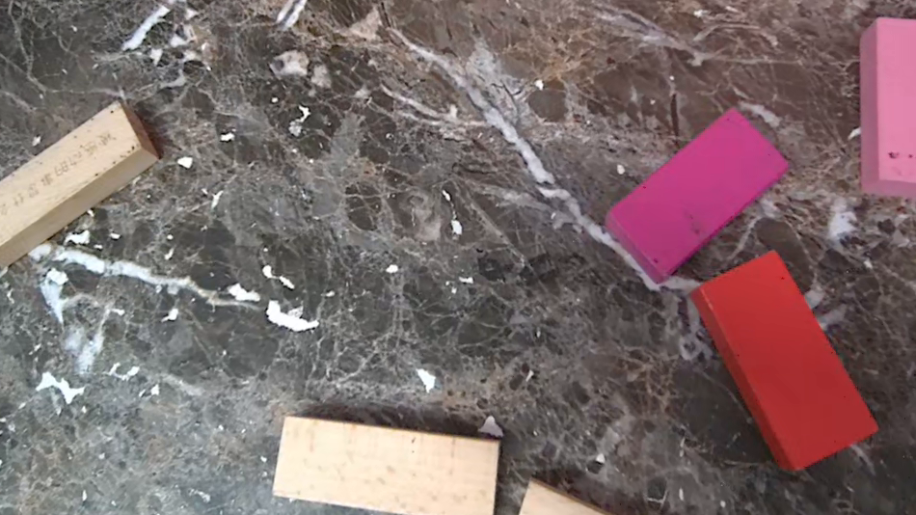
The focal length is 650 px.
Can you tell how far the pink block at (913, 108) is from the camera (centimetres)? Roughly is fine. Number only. 23
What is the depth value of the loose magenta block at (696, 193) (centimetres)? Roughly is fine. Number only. 23
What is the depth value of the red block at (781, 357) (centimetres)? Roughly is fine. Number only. 21
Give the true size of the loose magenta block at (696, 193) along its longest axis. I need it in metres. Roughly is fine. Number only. 0.06
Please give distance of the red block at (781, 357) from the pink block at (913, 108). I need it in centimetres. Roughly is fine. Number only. 10
